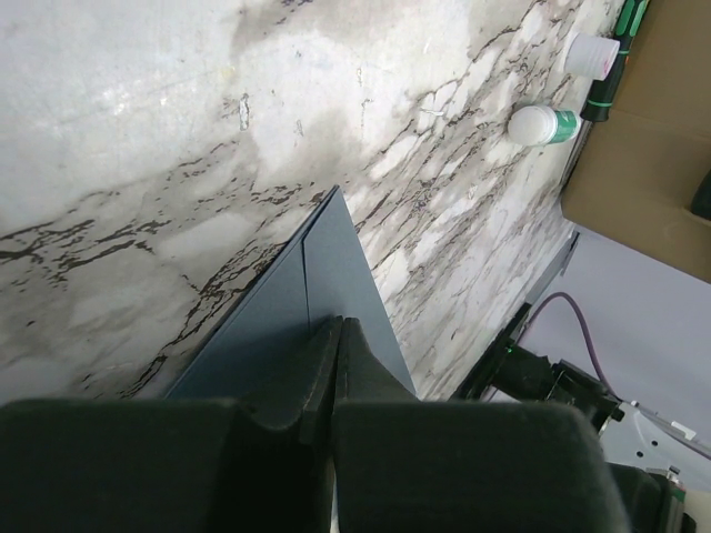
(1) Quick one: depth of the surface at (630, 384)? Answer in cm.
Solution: 80.0
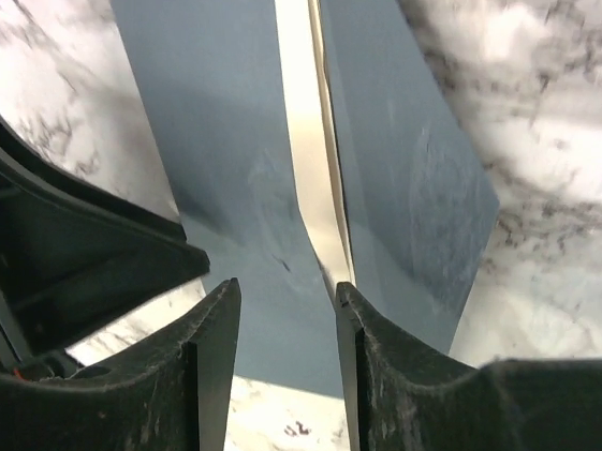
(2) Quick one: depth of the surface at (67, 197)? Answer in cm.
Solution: 16.0
